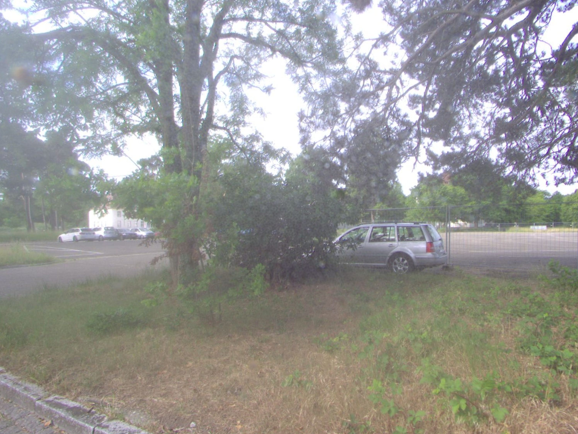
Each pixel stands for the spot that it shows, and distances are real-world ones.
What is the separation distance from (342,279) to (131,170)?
5480mm

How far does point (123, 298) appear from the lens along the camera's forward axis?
6960 millimetres

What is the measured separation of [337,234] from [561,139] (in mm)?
6699

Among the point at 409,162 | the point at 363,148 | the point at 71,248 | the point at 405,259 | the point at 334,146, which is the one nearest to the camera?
the point at 334,146

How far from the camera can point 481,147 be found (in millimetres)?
10727

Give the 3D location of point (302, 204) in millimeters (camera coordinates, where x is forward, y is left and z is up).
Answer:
(8715, -324, 273)

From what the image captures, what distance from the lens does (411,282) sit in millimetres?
8675

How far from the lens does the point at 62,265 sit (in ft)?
50.6

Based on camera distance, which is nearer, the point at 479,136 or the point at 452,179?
the point at 479,136

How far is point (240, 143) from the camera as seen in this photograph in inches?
441

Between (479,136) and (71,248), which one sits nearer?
(479,136)

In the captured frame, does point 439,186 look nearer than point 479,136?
No

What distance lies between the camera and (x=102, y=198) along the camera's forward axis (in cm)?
392

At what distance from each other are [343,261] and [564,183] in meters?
7.38

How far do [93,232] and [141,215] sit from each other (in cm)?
4100

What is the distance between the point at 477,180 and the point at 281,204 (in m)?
8.36

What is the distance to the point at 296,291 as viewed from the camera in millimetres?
7687

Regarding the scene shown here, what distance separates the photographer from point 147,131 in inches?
215

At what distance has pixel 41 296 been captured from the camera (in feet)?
22.9

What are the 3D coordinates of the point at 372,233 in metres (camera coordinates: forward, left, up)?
(10.79, -2.40, -0.46)

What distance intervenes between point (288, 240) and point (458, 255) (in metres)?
12.2

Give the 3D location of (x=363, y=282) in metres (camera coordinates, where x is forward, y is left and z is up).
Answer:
(8.41, -1.69, -1.41)

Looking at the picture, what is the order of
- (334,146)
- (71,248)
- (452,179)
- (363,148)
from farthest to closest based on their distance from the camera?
(71,248) → (452,179) → (363,148) → (334,146)
